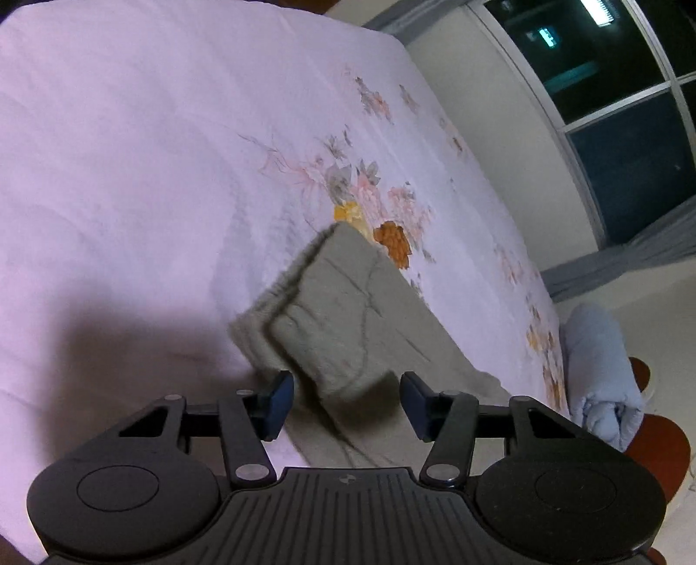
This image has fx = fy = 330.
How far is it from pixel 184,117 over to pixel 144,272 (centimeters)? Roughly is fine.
12 cm.

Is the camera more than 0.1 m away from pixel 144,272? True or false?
True.

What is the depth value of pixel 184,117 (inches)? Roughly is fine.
7 in.

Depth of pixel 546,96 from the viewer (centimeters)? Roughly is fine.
118 cm.

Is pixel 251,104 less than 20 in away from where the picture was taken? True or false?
True.

